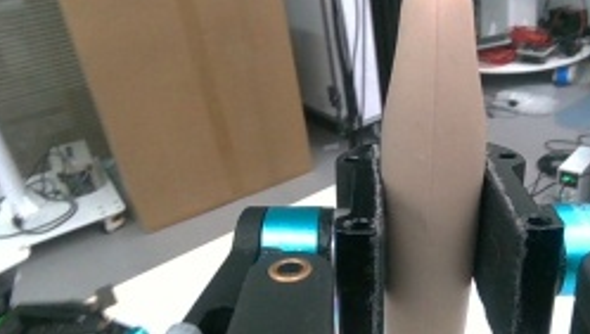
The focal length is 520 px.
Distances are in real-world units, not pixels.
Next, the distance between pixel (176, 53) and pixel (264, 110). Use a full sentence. The segment joining pixel (176, 53) and pixel (264, 110) has a length of 0.42 m.
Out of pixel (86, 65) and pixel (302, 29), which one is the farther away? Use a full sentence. Of pixel (86, 65) and pixel (302, 29), the one farther from the camera is pixel (302, 29).
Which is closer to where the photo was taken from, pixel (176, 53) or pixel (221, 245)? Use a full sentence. Between pixel (176, 53) and pixel (221, 245), the one closer to the camera is pixel (221, 245).
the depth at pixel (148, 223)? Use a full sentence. Pixel (148, 223) lies at roughly 2.13 m from the camera.
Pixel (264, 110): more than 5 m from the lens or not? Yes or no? No
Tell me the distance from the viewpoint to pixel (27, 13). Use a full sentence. Pixel (27, 13) is at a depth of 2.48 m.
